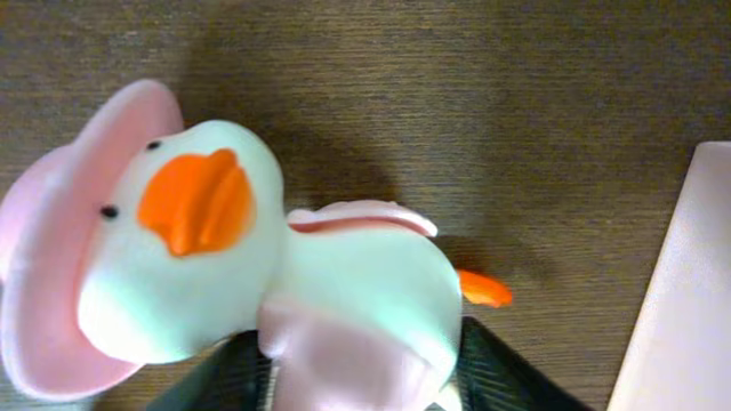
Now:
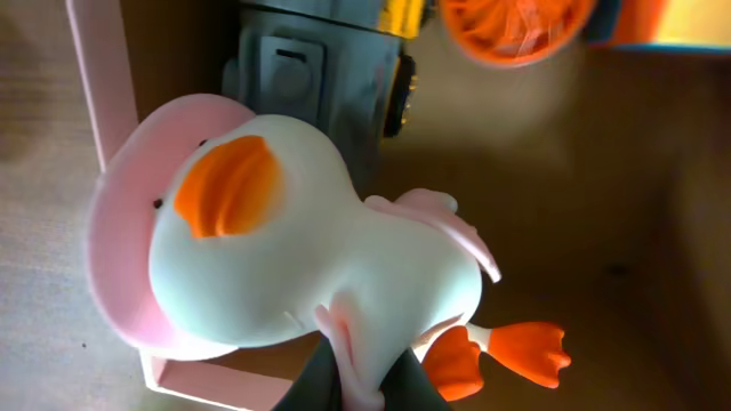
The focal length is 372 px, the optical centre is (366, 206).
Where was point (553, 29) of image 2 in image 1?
out of view
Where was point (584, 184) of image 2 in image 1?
out of view
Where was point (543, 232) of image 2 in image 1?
out of view
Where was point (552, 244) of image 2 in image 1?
out of view
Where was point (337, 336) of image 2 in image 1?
on the gripper
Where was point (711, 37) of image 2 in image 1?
out of view
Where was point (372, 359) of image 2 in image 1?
moved
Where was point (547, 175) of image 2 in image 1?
out of view
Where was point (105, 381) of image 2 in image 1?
out of view
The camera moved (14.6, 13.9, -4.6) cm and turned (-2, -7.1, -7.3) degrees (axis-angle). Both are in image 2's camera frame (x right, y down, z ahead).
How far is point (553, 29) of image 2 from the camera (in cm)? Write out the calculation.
Same point in image 1: out of view, so can't triangulate
Estimated depth ≈ 12.7 cm
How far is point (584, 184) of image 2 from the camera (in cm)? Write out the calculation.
Same point in image 1: out of view, so can't triangulate
Estimated depth ≈ 16.8 cm
